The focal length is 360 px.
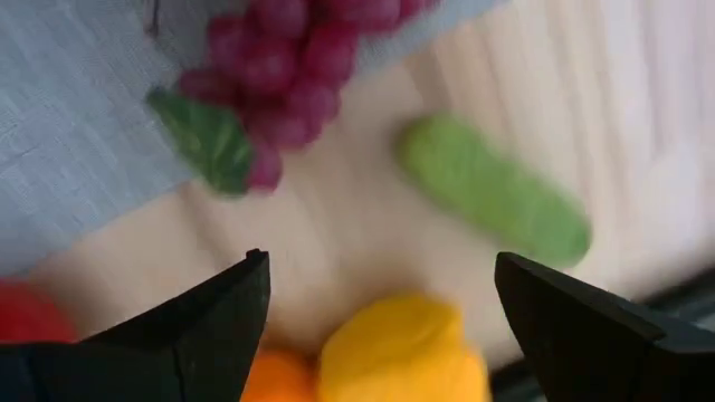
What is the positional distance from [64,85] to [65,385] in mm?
171

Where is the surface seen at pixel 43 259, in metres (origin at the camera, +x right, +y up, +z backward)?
(-0.152, -0.027, -0.175)

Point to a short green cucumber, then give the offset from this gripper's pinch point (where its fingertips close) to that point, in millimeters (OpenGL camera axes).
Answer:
(497, 193), offset (55, 23, -57)

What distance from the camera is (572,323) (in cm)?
7.6

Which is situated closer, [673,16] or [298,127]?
[298,127]

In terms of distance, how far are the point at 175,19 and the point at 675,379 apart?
198 millimetres

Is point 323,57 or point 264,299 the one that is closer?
point 264,299

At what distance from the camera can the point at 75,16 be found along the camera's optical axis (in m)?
0.153

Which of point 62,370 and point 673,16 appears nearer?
point 62,370

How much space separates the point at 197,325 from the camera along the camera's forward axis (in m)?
0.064

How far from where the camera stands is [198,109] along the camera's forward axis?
130 millimetres

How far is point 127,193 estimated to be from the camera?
0.174 m

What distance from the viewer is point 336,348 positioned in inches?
7.05

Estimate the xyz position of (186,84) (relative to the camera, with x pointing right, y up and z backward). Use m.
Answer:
(-0.067, 0.047, -0.142)

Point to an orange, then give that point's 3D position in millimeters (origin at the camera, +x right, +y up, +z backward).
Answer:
[274,377], at (-39, -85, -177)

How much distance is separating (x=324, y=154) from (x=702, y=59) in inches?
8.72

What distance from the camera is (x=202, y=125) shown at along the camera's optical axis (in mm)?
131

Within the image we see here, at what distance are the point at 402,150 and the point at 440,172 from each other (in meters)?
0.020

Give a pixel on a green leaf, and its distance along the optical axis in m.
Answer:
(217, 143), 0.134 m

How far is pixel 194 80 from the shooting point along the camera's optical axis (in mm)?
141

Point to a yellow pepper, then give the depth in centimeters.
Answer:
[397,352], 15.8 centimeters
